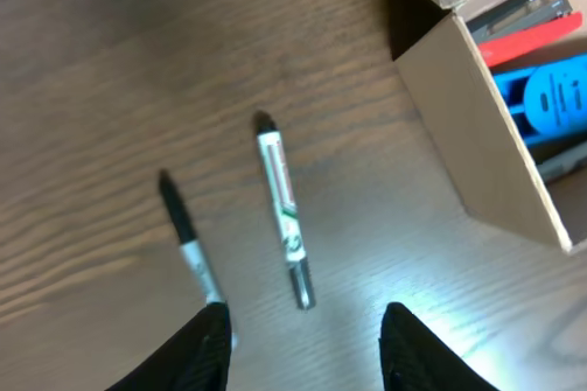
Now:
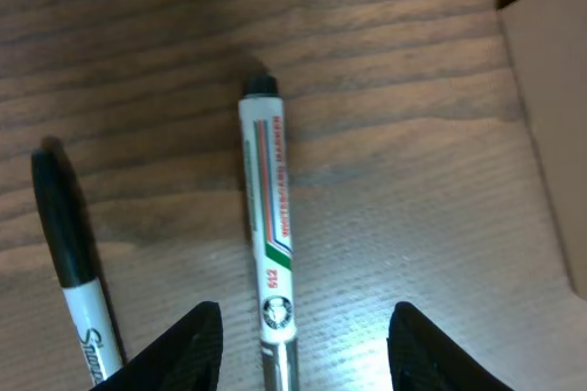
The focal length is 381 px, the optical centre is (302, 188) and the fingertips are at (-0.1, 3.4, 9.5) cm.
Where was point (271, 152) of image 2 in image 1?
[277, 159]
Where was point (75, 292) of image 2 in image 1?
[188, 245]
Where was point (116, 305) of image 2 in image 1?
[207, 252]
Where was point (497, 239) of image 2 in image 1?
[416, 190]
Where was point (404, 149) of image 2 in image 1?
[353, 147]
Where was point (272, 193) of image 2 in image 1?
[281, 180]
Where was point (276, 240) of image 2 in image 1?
[286, 205]
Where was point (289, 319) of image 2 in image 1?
[300, 246]
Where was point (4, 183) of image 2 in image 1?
[143, 196]
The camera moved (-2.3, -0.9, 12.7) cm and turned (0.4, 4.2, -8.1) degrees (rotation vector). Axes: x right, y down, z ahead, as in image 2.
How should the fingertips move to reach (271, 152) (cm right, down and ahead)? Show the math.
Same point in image 1: (277, 159)
Lens distortion: small
Without the rotation = (277, 159) rotated by (-0.4, -4.2, 8.1) degrees = (253, 156)
Shift in x = 253 - 271 = -18 px
Pixels from centre = 253 - 302 = -49 px
Depth = (focal length * move right - pixels from centre * move ahead) / shift = (381 * (-2.3) - (-49) * 12.7) / (-18) = (-876.3 - (-622.3)) / (-18) = -254 / (-18) = 14.1 cm
Right of the camera = (x - centre x) * depth / focal length = (271 - 302) * 14.1 / 381 = -1.1 cm
Down from the camera = (y - centre y) * depth / focal length = (152 - 188) * 14.1 / 381 = -1.3 cm
Offset = (right, down, depth) - fingertips = (-1.1, -1.3, 14.1) - (-0.1, 3.4, 9.5) = (-1.0, -4.7, 4.6) cm
Between the fingers? no
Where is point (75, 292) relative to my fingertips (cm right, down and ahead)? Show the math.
Same point in image 1: (188, 245)
Lens distortion: small
Without the rotation = (188, 245) rotated by (-0.4, -4.2, 8.1) degrees = (149, 230)
Shift in x = 149 - 75 = 74 px
Pixels from centre = 149 - 302 = -153 px
Depth = (focal length * move right - pixels from centre * move ahead) / shift = (381 * (-2.3) - (-153) * 12.7) / 74 = (-876.3 - (-1943.1)) / 74 = 1066.8 / 74 = 14.4 cm
Right of the camera = (x - centre x) * depth / focal length = (75 - 302) * 14.4 / 381 = -8.6 cm
Down from the camera = (y - centre y) * depth / focal length = (292 - 188) * 14.4 / 381 = 3.9 cm
Offset = (right, down, depth) - fingertips = (-8.6, 3.9, 14.4) - (-0.1, 3.4, 9.5) = (-8.5, 0.5, 4.9) cm
Between the fingers? no
